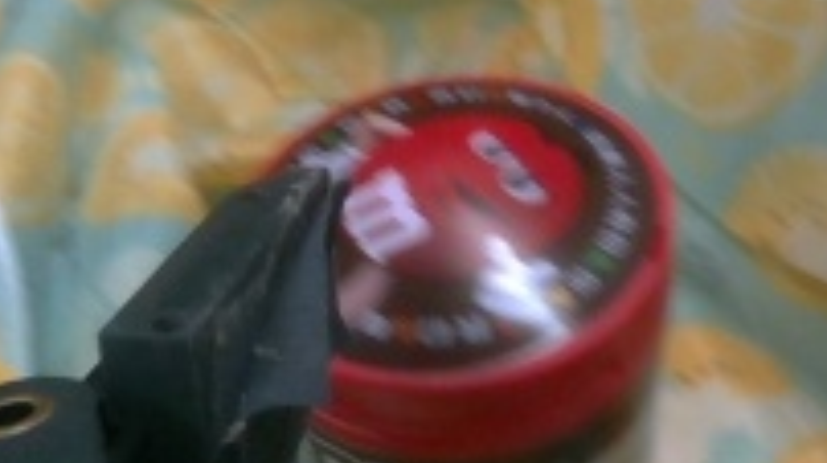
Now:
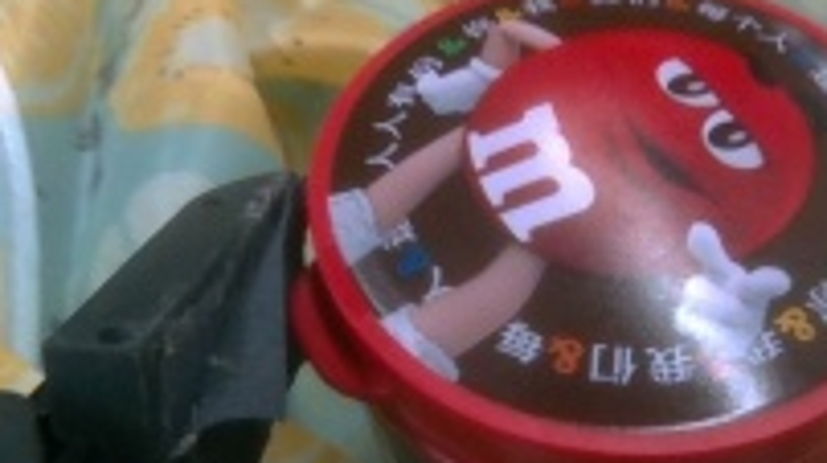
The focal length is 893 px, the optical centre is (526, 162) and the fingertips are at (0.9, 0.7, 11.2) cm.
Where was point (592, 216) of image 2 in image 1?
[426, 241]
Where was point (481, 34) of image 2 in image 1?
[361, 128]
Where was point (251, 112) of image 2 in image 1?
[192, 206]
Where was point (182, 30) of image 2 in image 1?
[134, 151]
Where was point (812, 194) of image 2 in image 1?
[579, 214]
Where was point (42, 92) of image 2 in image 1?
[23, 208]
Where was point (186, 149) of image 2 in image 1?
[141, 235]
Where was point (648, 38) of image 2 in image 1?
[471, 122]
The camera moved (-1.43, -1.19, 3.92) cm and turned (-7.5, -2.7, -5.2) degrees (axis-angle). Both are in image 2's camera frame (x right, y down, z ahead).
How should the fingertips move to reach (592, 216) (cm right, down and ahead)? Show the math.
Match in image 1: (426, 241)
Lens distortion: small
Without the rotation = (426, 241) rotated by (7.5, 2.7, 5.2) degrees = (467, 117)
Disparity in x = 467 − 592 = -125 px
Pixels from centre = 467 − 526 = -59 px
Depth = (focal length × move right − pixels from centre × move ahead) ÷ disparity = (893 × (-1.43) − (-59) × 3.92) ÷ (-125) = (-1276.99 − (-231.28)) ÷ (-125) = -1045.71 ÷ (-125) = 8.4 cm
Right of the camera = (x − centre x) × depth ÷ focal length = (592 − 526) × 8.4 ÷ 893 = 0.6 cm
Down from the camera = (y − centre y) × depth ÷ focal length = (216 − 162) × 8.4 ÷ 893 = 0.5 cm
Offset = (right, down, depth) − fingertips = (0.6, 0.5, 8.4) − (0.9, 0.7, 11.2) = (-0.3, -0.2, -2.8) cm
Between the fingers? maybe
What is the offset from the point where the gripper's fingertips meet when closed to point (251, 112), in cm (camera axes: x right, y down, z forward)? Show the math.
Match in image 1: (192, 206)
Lens distortion: small
Without the rotation = (192, 206) rotated by (7.5, 2.7, 5.2) degrees = (241, 61)
Disparity in y = 61 − 112 = -51 px
Pixels from centre = 61 − 162 = -101 px
Depth = (focal length × move down − pixels from centre × move ahead) ÷ disparity = (893 × (-1.19) − (-101) × 3.92) ÷ (-51) = (-1062.67 − (-395.92)) ÷ (-51) = -666.75 ÷ (-51) = 13.1 cm
Right of the camera = (x − centre x) × depth ÷ focal length = (251 − 526) × 13.1 ÷ 893 = -4.0 cm
Down from the camera = (y − centre y) × depth ÷ focal length = (112 − 162) × 13.1 ÷ 893 = -0.7 cm
Offset = (right, down, depth) − fingertips = (-4.0, -0.7, 13.1) − (0.9, 0.7, 11.2) = (-4.9, -1.4, 1.9) cm
Between the fingers? no
